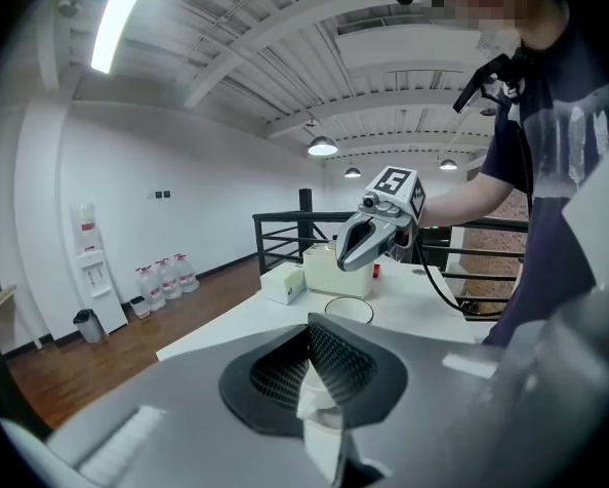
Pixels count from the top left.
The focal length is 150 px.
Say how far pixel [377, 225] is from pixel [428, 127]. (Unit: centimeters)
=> 496.7 centimeters
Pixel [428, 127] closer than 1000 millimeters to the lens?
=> no
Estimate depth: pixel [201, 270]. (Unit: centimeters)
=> 228.0 centimeters
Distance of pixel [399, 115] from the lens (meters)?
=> 2.553 meters
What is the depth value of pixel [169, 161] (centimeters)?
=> 164.6 centimeters
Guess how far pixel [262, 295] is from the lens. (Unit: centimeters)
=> 47.7 centimeters
